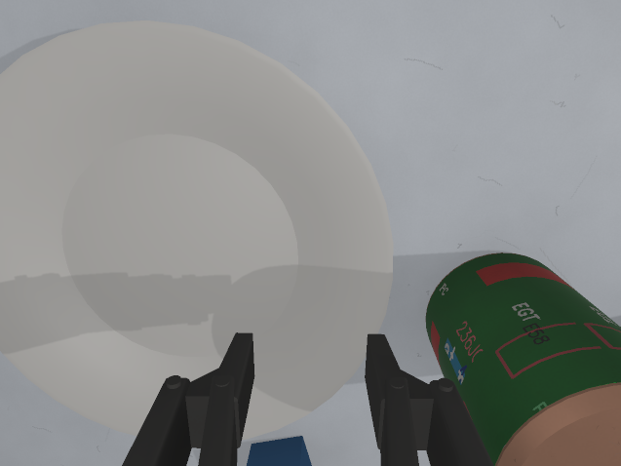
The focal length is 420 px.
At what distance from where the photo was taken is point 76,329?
23.8 centimetres

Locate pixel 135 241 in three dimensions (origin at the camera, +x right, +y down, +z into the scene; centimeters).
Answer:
(-9.3, 0.4, 22.4)

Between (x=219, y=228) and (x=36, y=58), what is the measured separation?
0.108 meters

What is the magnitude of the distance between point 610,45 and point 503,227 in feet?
0.302

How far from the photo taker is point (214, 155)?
20.7cm

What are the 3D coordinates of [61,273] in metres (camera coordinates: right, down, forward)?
(-0.136, 0.022, 0.231)

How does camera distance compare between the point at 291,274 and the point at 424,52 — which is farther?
the point at 291,274

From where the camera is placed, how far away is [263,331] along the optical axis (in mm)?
238

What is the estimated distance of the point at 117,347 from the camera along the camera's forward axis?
24.3 cm

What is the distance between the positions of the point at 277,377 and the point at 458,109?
170mm

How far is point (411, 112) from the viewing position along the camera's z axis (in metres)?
0.200

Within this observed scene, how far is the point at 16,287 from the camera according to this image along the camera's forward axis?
225mm

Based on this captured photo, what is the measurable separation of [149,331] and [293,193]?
11.8 centimetres

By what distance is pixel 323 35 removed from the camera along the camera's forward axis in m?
0.191

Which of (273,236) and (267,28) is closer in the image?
(267,28)

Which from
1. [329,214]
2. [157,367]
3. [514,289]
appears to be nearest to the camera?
[514,289]

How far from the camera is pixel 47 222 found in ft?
0.722
